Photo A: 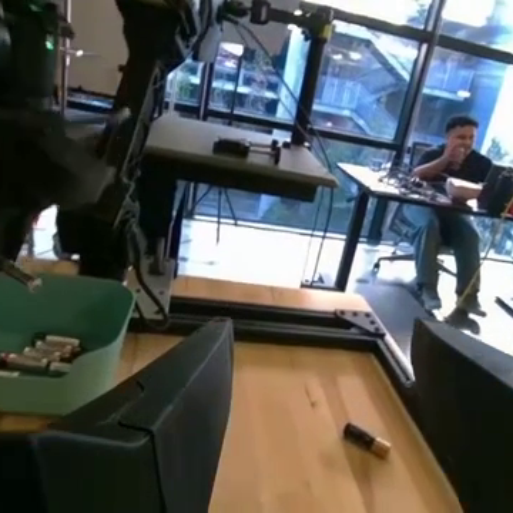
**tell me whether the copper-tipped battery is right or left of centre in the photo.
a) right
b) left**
a

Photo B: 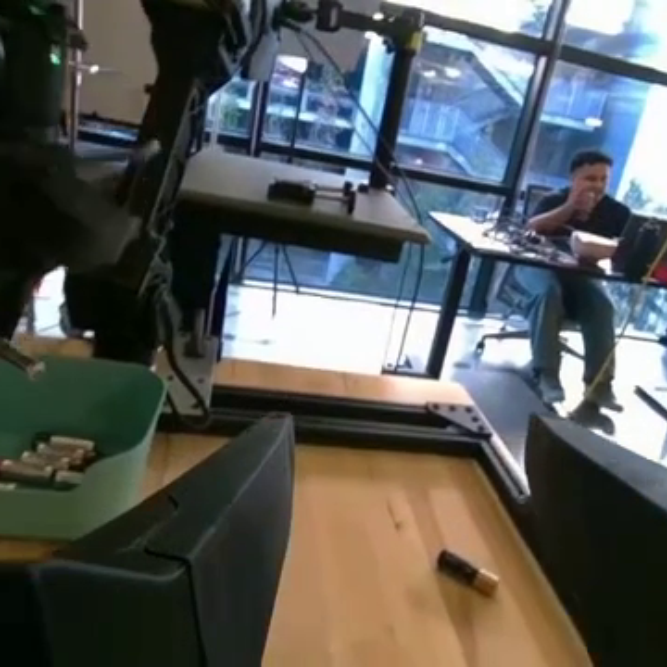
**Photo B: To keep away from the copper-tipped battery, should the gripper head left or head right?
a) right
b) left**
b

